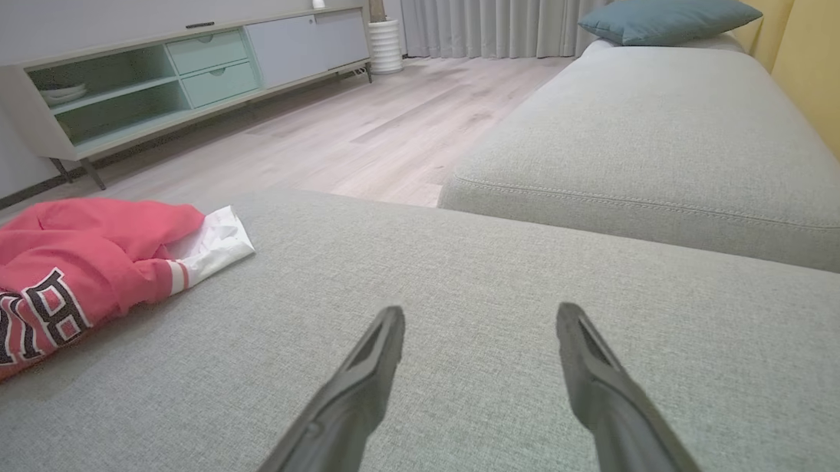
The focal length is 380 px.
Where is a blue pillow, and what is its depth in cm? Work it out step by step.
Position in the image: (666, 15)
Edges: (586, 30), (753, 7)
Apparent size = √((753 − 586)² + (30 − 7)²) = 169 px
Real size ≈ 55.4 cm
Depth = focal length × real size ÷ apparent size = 380 × 55.4 ÷ 169 = 124.6 cm
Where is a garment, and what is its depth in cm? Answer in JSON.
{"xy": [67, 263], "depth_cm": 24.7}
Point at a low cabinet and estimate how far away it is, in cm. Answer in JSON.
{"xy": [175, 72], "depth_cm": 168.9}
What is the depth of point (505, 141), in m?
0.585
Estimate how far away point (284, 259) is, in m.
0.324
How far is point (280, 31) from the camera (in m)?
2.102
